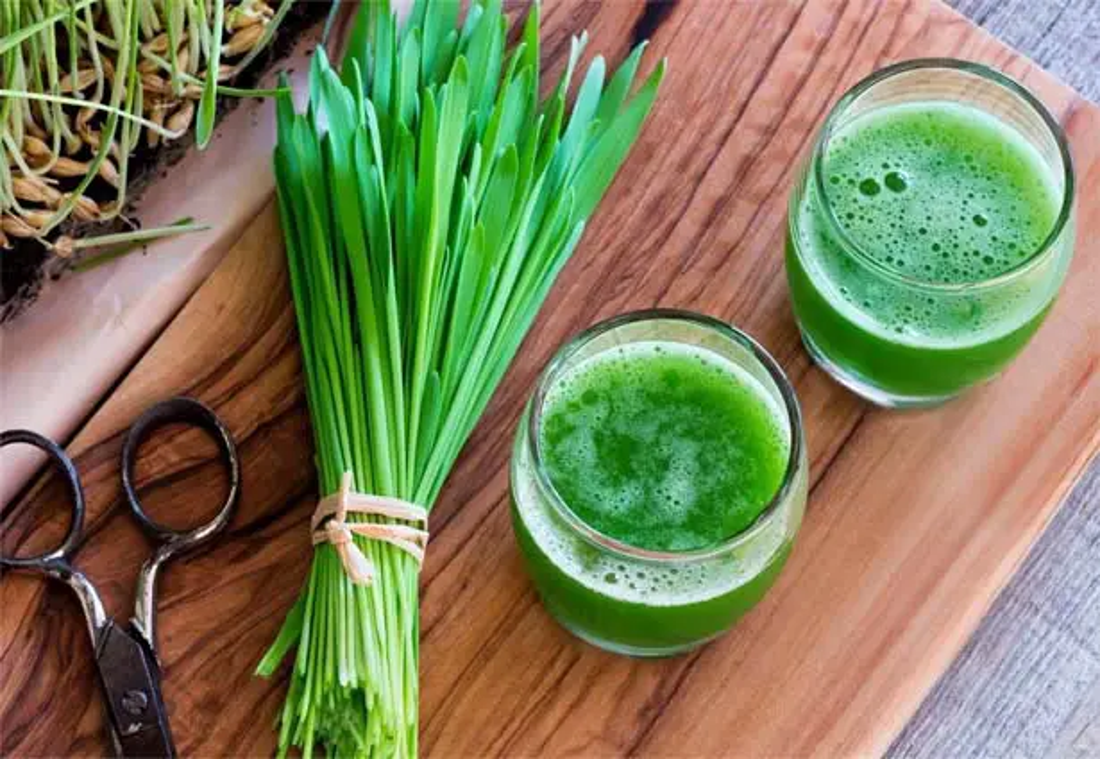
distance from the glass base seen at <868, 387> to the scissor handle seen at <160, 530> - 19.7 cm
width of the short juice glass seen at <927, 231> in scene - 7.5 cm
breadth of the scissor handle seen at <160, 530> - 3.1 cm
